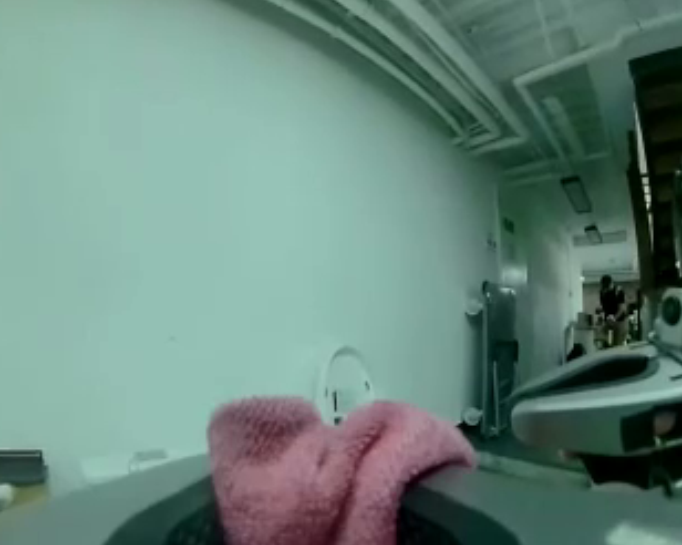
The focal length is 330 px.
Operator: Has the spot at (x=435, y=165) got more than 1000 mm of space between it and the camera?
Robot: Yes
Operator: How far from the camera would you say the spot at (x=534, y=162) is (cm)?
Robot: 328.8 cm
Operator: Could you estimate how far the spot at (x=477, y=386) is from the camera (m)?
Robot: 2.572 m
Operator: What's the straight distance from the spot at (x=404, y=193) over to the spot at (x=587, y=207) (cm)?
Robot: 350.9 cm
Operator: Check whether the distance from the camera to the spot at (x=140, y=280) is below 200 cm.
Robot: Yes
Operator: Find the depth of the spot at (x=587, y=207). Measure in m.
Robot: 3.997 m
